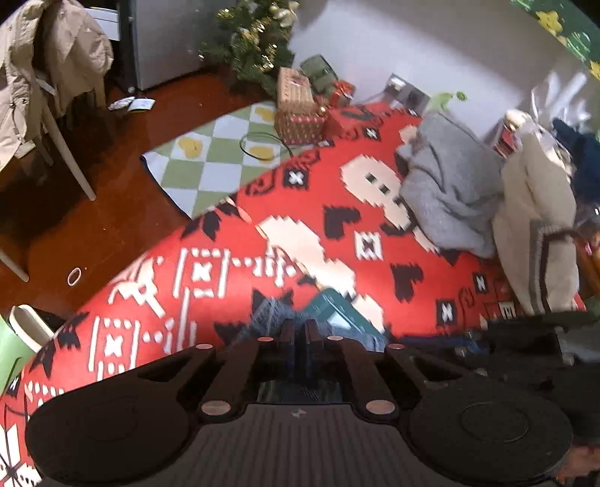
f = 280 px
camera range to the spot at pixel (170, 49): 83 centimeters
the spot at pixel (371, 40) camera depth: 72 centimeters
the spot at pixel (441, 166) camera distance: 22 centimeters
camera range to the spot at pixel (222, 88): 103 centimeters
the spot at pixel (241, 76) camera distance: 88 centimeters
the spot at pixel (504, 180) distance from viewpoint: 22 centimeters
sensor-to-spot at pixel (203, 320) distance: 16 centimeters
